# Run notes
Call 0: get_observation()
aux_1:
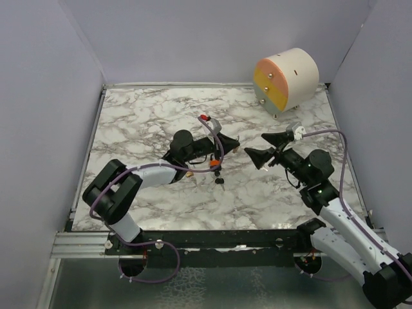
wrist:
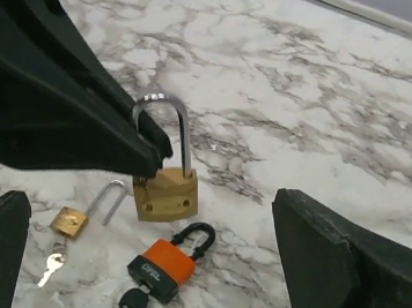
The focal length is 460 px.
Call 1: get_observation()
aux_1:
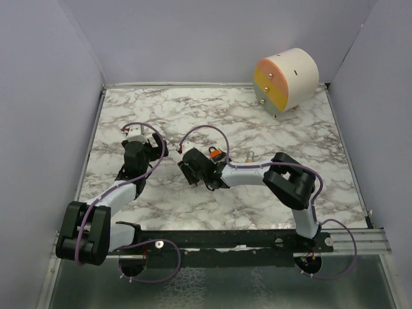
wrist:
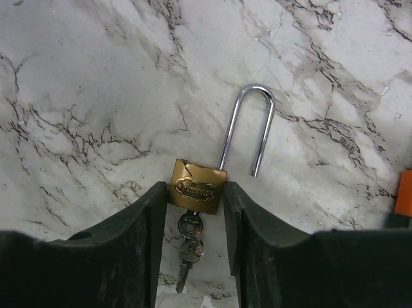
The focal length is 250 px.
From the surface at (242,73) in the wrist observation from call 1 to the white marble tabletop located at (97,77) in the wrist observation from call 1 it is 0.087 m.
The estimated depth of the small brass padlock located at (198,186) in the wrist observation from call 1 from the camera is 0.142 m.
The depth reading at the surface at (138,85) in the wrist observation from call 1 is 0.152 m.
